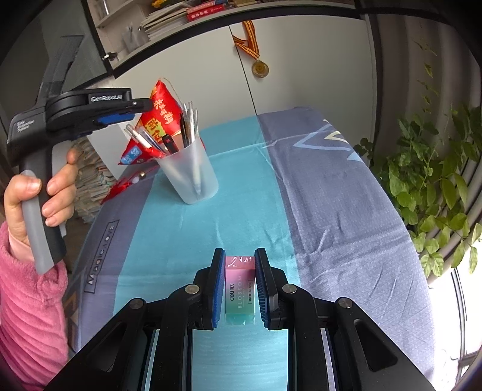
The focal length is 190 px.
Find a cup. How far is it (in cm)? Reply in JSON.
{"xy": [188, 168], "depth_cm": 24.4}
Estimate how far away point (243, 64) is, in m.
0.511
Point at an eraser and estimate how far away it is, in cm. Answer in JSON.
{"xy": [240, 268], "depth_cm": 10.9}
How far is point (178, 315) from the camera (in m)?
0.060
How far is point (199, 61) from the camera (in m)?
0.500
